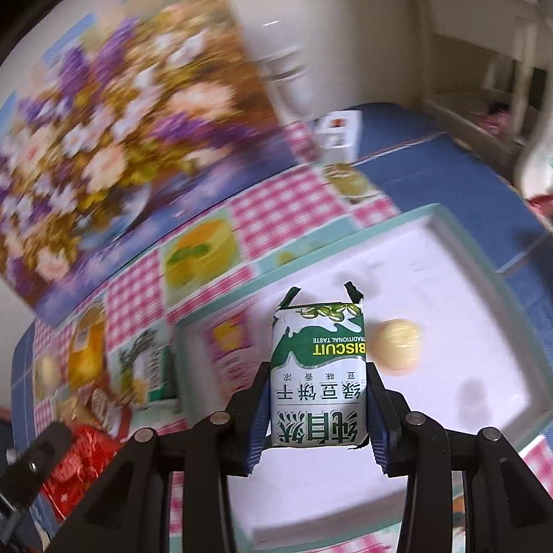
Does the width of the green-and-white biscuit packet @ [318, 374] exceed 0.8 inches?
Yes

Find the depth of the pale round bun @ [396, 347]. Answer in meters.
Roughly 0.177 meters.

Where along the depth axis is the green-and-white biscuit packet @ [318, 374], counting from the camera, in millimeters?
Close to 101 millimeters.

